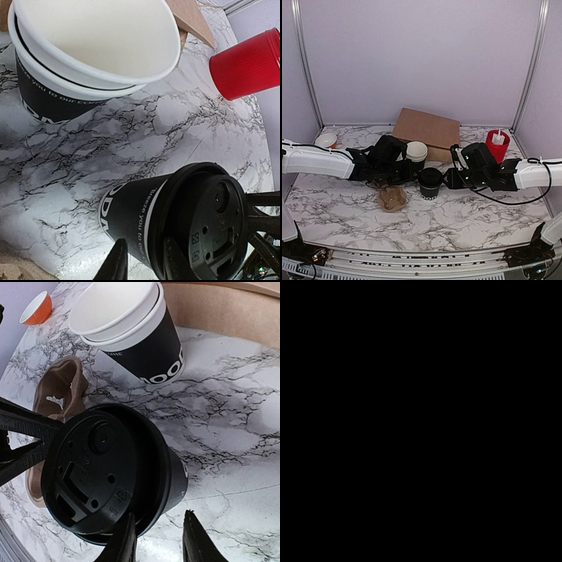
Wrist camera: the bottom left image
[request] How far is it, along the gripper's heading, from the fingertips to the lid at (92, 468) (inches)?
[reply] Around 0.8in to go.
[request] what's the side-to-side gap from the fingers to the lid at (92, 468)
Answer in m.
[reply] About 0.036m left.
